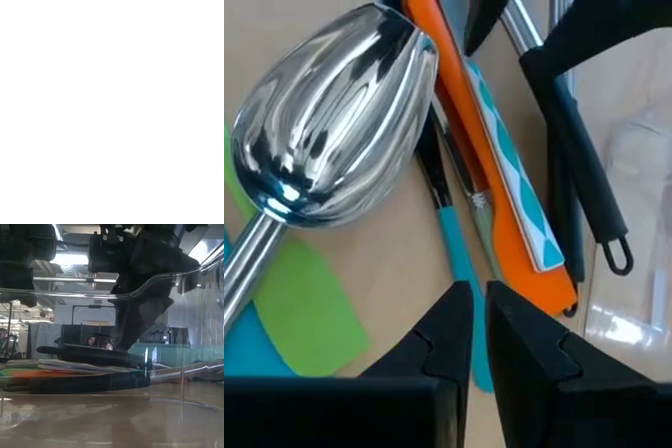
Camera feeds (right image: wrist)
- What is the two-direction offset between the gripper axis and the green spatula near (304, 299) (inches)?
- 2.9 in to the left / 1.5 in down
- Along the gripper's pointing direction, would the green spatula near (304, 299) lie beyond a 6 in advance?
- no
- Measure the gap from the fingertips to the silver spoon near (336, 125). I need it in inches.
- 3.7 in
